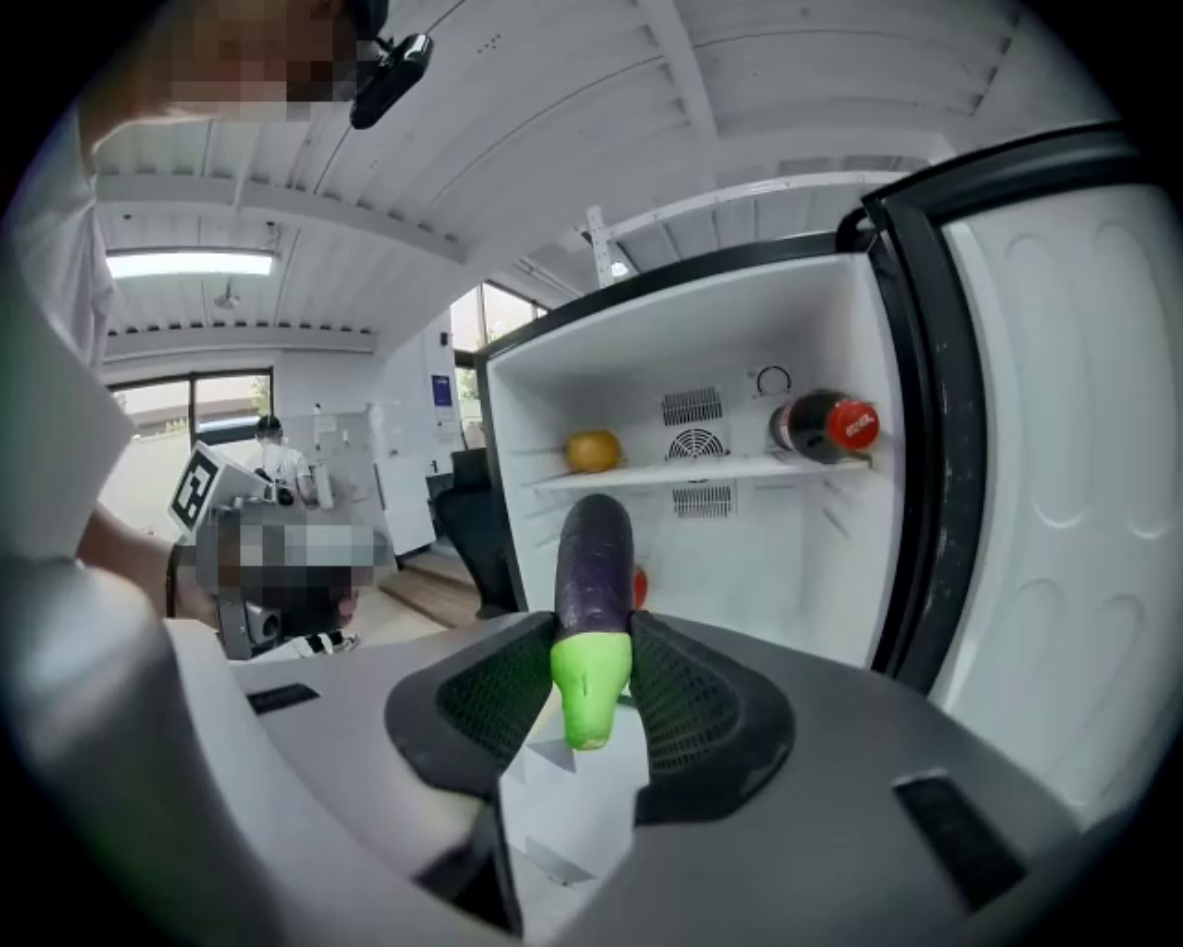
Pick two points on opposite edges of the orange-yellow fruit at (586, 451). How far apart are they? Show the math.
Actual size ≈ 7.7 cm
Edges: (564, 451), (620, 451)
Apparent size = 620 - 564 = 56 px
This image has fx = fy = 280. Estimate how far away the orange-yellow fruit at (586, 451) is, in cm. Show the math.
Depth = focal length * actual size / apparent size = 280 * 7.7 / 56 = 38.5 cm
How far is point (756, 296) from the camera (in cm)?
19.7
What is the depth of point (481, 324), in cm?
430.7
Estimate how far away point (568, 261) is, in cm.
435.6
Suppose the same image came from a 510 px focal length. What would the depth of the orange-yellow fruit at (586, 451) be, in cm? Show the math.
Depth = focal length * actual size / apparent size = 510 * 7.7 / 56 = 70.1 cm
